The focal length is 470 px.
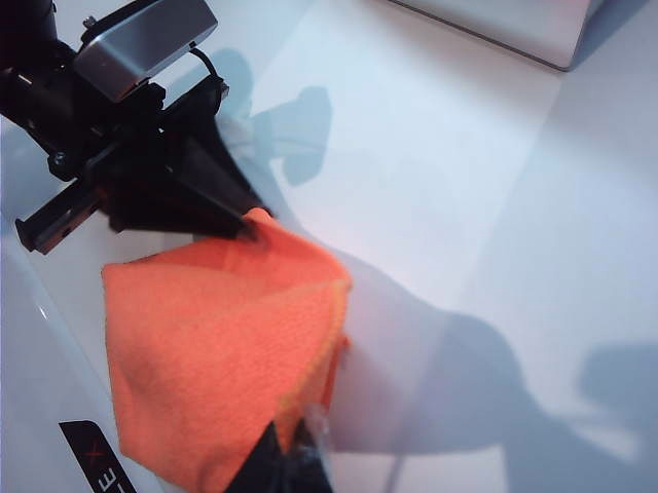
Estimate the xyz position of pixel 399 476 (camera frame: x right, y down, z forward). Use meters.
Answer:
(0.035, 0.124, 0.252)

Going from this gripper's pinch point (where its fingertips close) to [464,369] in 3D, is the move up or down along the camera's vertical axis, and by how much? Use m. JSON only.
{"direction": "down", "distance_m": 0.030}

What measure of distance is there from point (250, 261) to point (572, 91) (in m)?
0.211

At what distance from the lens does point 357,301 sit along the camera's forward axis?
0.939 ft

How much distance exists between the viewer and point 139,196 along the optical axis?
0.869 feet

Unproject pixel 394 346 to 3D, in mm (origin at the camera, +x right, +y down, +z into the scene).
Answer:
(34, 59, 271)

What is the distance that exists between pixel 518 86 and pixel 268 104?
175mm

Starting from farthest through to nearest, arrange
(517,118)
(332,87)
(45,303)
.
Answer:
(45,303)
(332,87)
(517,118)

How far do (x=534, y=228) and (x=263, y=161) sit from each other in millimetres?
189

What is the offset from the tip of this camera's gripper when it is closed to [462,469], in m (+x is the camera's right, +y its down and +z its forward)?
(0.074, 0.079, 0.146)

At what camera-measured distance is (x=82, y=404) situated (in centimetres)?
34.3

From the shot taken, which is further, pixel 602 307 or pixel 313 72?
pixel 313 72

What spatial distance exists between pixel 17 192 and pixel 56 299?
0.126m

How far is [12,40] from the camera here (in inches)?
9.52

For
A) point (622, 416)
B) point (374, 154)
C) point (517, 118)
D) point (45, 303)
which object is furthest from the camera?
point (45, 303)

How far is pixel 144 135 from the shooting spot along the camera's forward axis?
264 mm

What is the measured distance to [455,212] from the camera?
0.278 meters

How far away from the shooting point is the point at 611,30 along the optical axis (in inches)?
10.73

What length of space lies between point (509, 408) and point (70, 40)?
50.4 cm

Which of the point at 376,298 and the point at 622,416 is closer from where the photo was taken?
the point at 622,416

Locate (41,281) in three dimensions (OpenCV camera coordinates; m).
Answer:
(-0.245, 0.031, 0.393)

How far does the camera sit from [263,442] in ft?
0.283

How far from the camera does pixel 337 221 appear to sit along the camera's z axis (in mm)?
306

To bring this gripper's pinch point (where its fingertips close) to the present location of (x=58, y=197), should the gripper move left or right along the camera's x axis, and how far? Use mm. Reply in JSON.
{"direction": "left", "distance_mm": 137}

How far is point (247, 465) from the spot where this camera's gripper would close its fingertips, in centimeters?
1.6

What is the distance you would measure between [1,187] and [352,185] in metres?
0.356

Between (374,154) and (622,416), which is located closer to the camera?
(622,416)
